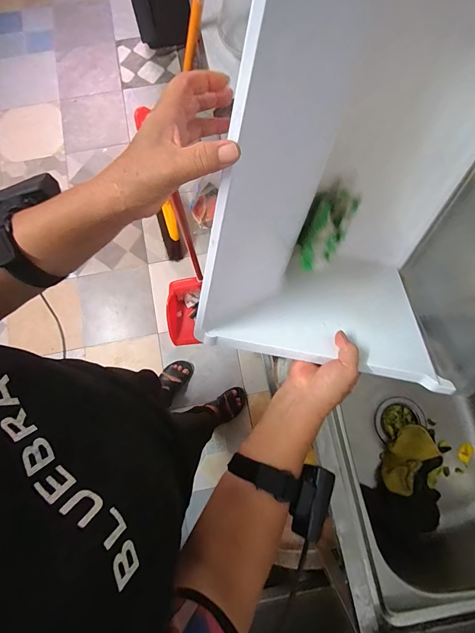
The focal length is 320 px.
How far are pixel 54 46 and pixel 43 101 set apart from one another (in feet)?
1.268

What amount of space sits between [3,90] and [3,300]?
1.788m

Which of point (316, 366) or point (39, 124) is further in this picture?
point (39, 124)

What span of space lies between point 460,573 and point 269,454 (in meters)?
0.501

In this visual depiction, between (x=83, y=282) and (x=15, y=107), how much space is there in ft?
3.048

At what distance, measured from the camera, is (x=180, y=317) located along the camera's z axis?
1.274 m

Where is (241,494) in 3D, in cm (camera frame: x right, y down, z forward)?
(0.3, 17.9, 33.0)

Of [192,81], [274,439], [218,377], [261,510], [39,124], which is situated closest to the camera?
[192,81]

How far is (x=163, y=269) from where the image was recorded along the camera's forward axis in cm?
132.4

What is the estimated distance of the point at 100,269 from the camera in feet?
4.351

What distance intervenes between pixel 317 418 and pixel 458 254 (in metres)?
0.398

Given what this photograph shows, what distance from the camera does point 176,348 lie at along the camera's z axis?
4.189 feet

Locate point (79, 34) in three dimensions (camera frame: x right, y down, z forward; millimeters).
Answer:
(-799, -1430, 1513)

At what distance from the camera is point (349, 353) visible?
1.253 feet

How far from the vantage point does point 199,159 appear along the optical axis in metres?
0.225

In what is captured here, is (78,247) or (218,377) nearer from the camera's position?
(78,247)

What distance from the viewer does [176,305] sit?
1.256 meters

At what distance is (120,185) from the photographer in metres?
0.239

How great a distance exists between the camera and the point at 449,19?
32.4 cm

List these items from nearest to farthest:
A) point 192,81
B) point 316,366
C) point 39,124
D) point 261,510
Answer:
point 192,81 < point 261,510 < point 316,366 < point 39,124

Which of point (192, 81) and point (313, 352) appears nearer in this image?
point (192, 81)

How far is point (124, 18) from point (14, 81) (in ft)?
2.045

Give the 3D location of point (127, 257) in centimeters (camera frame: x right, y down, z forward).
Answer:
(-47.1, -25.2, 132.9)
